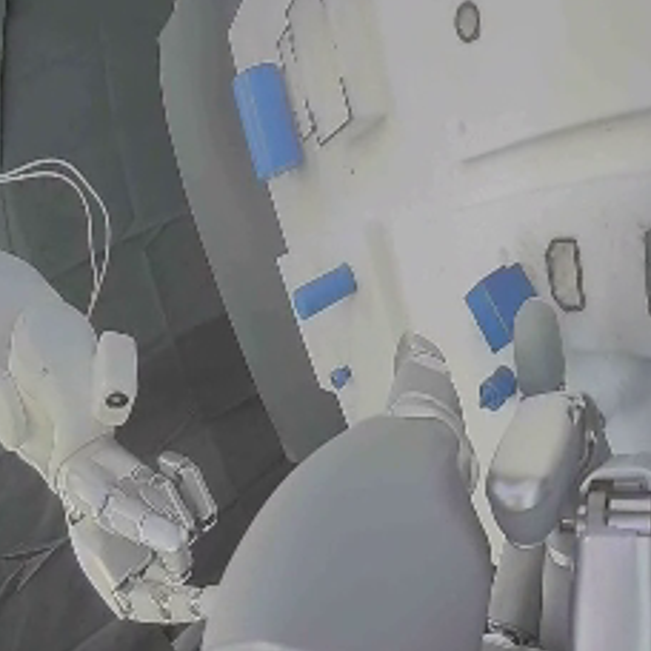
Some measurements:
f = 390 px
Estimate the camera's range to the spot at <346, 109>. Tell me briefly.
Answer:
Estimated at 7.2in.
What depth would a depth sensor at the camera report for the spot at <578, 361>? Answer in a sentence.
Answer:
I'd say 5.2in.
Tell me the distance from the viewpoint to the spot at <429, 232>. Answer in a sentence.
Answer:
It's roughly 7.4in from the lens.
